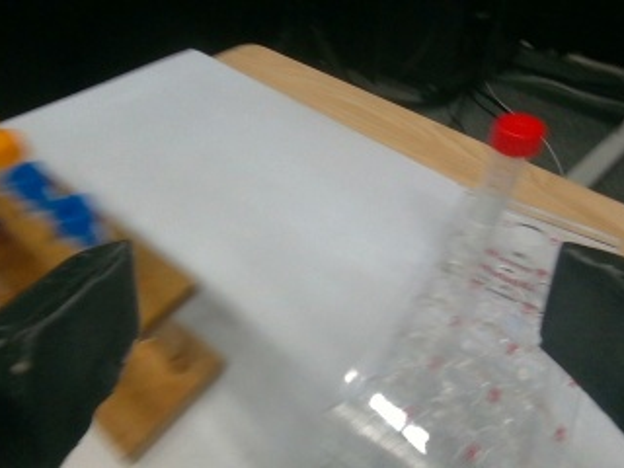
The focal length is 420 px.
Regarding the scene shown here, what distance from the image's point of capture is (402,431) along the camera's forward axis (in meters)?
0.16

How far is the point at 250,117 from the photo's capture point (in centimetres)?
43.5

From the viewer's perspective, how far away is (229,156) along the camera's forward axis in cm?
39.0

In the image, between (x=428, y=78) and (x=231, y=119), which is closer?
(x=231, y=119)

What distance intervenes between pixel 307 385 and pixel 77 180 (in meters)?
0.28

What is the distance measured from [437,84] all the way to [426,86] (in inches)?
2.46

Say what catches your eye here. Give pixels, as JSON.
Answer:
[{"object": "clear rack", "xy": [468, 371]}]

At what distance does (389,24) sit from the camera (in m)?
1.39

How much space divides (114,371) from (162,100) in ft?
1.46

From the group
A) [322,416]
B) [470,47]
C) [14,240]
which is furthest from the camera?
[470,47]

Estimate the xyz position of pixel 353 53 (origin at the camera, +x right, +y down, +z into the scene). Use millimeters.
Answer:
(144, -629, 1479)

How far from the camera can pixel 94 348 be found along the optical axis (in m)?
0.07

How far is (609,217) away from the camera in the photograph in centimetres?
35.9

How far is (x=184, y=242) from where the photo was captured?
0.32 meters

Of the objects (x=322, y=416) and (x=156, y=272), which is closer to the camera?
(x=156, y=272)

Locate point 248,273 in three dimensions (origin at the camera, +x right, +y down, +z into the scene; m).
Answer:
(-0.045, 0.028, 0.296)

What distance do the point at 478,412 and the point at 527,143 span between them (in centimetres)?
11.5

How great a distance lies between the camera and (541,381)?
0.17 m
